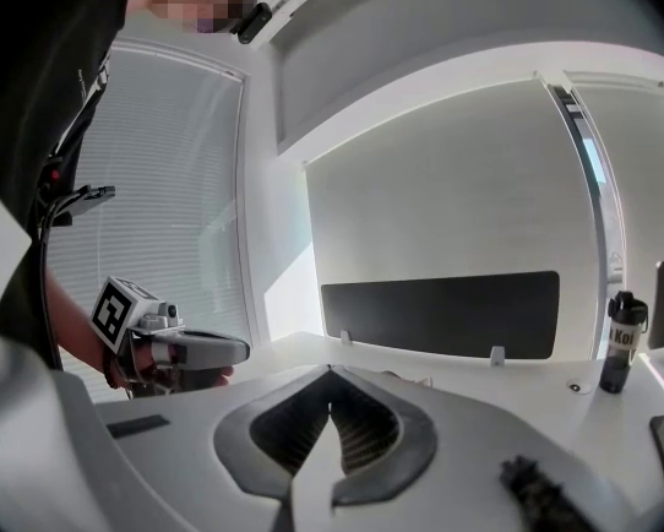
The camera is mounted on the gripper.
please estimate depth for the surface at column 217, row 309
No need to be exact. From the viewpoint of this photo, the surface at column 217, row 309 is 70 cm away.
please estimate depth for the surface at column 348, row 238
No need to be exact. From the viewpoint of this photo, the surface at column 348, row 238 is 90 cm away.
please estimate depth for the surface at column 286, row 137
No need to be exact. From the viewpoint of this photo, the surface at column 286, row 137 is 95 cm away.
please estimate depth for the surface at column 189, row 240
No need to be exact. From the viewpoint of this photo, the surface at column 189, row 240 is 65 cm away.
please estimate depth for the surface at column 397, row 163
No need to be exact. From the viewpoint of this photo, the surface at column 397, row 163 is 72 cm away.
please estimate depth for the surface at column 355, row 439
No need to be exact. From the viewpoint of this photo, the surface at column 355, row 439 is 8 cm away.
